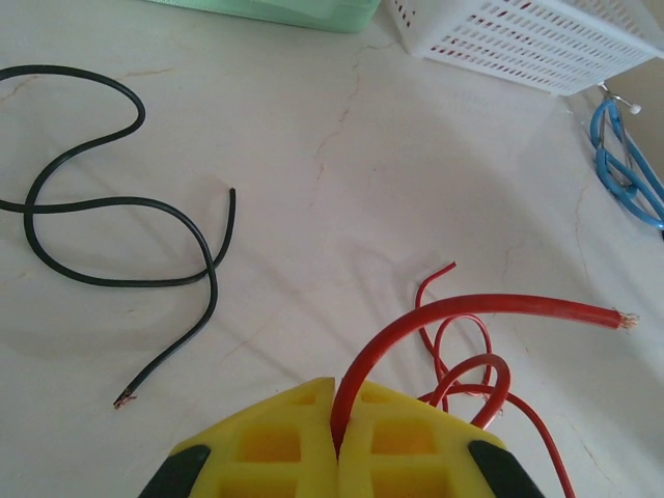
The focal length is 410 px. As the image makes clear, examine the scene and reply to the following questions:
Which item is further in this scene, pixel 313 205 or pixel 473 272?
pixel 473 272

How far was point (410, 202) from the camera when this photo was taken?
29.0cm

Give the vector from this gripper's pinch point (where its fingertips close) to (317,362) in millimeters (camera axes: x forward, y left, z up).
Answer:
(111, 9, -22)

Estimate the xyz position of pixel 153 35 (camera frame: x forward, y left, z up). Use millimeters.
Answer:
(246, 109, 129)

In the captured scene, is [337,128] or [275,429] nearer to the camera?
[275,429]

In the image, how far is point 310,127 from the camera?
0.276 meters

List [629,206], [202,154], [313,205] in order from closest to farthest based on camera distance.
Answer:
[202,154]
[313,205]
[629,206]

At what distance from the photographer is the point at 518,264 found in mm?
320

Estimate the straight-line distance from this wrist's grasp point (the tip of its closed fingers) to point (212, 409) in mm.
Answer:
101

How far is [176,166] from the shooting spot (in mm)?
215

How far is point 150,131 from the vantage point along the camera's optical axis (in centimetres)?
21.7

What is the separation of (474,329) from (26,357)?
0.238m

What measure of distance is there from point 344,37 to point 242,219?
0.211m

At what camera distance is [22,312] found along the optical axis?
0.156 m

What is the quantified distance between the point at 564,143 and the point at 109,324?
486 millimetres

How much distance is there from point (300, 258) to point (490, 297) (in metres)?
0.159

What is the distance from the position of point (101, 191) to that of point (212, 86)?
0.100 m

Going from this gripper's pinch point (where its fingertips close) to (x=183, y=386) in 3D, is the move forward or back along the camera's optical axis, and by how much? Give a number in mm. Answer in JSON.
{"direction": "forward", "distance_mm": 78}

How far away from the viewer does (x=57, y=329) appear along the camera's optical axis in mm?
159

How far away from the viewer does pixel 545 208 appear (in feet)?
1.237

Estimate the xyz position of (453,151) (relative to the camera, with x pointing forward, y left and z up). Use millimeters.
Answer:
(345, -103, 82)

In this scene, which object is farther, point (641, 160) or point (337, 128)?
point (641, 160)

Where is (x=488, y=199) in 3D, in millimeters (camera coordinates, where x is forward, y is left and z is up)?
(338, -129, 40)

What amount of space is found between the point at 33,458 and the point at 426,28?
15.02 inches

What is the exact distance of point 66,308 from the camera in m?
0.164

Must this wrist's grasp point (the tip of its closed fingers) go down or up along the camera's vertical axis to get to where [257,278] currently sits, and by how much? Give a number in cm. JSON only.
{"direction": "up", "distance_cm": 1.9}

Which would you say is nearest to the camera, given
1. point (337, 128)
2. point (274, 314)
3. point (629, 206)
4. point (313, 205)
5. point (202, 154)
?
point (274, 314)
